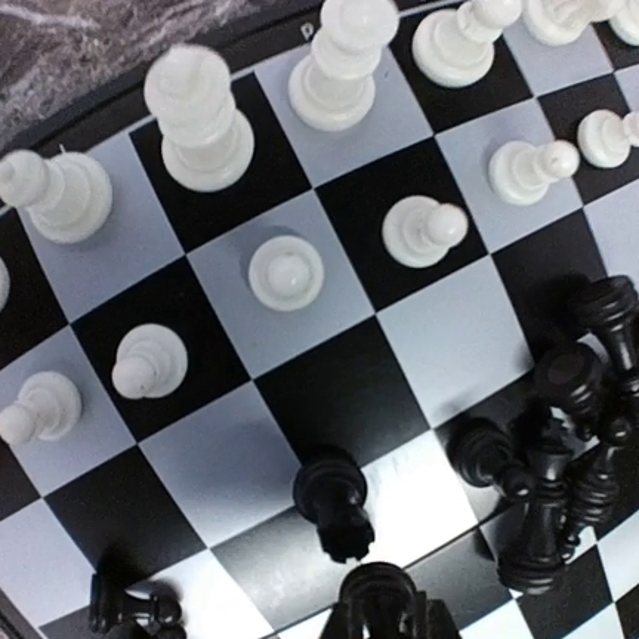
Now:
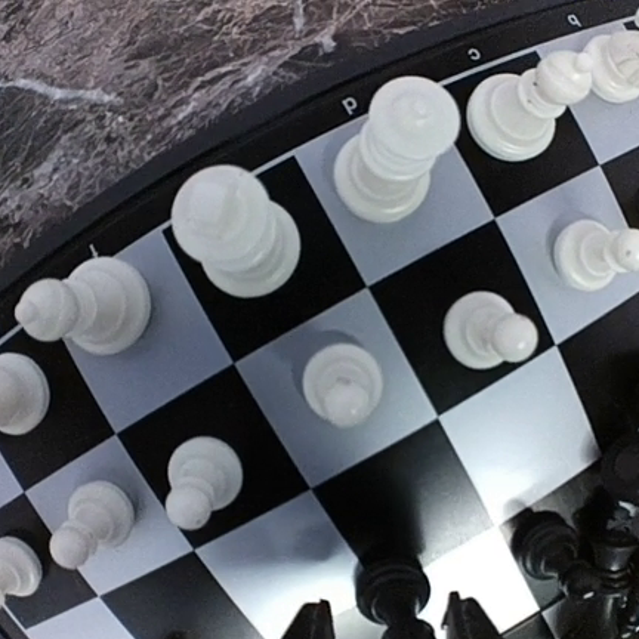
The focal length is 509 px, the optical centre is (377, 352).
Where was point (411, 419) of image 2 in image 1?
[351, 314]
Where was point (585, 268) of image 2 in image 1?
[517, 182]
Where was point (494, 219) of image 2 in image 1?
[434, 136]
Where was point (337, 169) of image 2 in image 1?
[292, 83]
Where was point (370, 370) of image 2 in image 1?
[312, 261]
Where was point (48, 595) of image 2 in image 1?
out of view
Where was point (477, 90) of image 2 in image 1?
[422, 24]
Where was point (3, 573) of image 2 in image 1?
out of view
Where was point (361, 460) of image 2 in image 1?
[302, 352]
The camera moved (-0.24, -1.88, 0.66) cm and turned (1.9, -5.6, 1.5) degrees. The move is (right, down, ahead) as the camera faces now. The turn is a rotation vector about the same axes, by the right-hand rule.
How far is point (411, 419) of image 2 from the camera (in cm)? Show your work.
Match in image 1: (351, 314)
Lens distortion: small
Without the rotation = (351, 314) rotated by (-1.9, 5.6, -1.5) degrees = (400, 331)
Disparity in y = 331 - 419 = -88 px
Pixels from centre = 331 - 352 = -21 px
Depth = (focal length · move down - pixels from centre · move ahead) / disparity = (509 · (-1.88) - (-21) · 0.66) / (-88) = (-956.92 - (-13.86)) / (-88) = -943.06 / (-88) = 10.7 cm
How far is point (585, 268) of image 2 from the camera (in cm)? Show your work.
Match in image 1: (517, 182)
Lens distortion: too large to triangulate
Depth ≈ 10.1 cm
